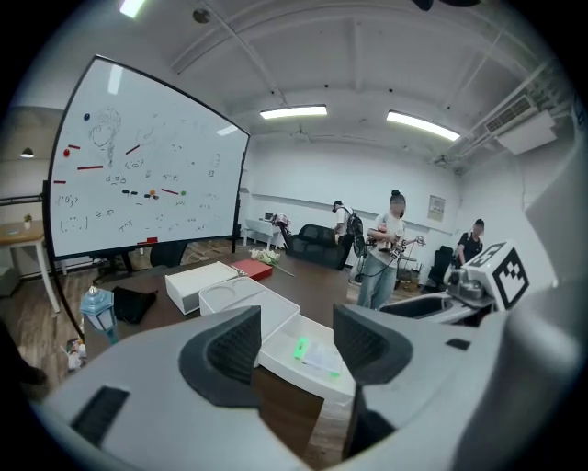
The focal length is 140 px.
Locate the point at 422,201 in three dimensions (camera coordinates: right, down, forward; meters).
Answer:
(2.923, -0.829, 2.496)

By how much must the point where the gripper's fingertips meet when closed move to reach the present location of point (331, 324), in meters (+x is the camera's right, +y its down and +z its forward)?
(0.120, 0.263, 0.335)

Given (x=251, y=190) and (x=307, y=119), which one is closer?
(x=307, y=119)

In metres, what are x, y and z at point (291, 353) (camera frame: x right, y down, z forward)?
(-0.010, 0.299, 0.293)

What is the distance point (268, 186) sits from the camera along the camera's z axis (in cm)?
365.9

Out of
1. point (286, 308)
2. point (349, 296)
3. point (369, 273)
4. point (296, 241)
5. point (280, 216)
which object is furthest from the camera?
point (349, 296)

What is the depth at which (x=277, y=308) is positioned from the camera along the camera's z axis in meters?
0.38

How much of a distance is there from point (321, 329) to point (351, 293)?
2084 millimetres

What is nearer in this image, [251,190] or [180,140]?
[180,140]

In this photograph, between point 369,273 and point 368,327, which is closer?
point 368,327

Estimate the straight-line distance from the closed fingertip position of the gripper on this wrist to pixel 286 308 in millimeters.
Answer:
322

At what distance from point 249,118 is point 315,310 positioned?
418.1 cm

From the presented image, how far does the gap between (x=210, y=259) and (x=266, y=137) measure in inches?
155.28

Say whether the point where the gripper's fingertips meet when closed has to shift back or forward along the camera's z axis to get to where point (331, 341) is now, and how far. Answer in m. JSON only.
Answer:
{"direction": "forward", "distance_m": 0.215}

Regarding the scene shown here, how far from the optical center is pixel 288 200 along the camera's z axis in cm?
357.5

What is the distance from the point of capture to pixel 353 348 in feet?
0.20

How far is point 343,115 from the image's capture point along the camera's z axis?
2261 mm

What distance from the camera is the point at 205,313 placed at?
334 mm

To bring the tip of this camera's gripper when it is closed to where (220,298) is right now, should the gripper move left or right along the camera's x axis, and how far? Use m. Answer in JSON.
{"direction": "left", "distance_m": 0.226}

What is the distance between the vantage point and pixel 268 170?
142.60 inches

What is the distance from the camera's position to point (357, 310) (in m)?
0.08

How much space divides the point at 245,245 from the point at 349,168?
3.22 m

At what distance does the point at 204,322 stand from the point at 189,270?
1.800ft

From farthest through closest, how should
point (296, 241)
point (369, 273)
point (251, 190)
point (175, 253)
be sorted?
point (251, 190) > point (369, 273) > point (296, 241) > point (175, 253)

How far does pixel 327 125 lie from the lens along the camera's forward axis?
2714mm

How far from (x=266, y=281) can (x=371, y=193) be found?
3142 mm

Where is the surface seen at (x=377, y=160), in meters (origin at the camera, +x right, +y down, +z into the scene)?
(1.918, -1.798, 2.752)
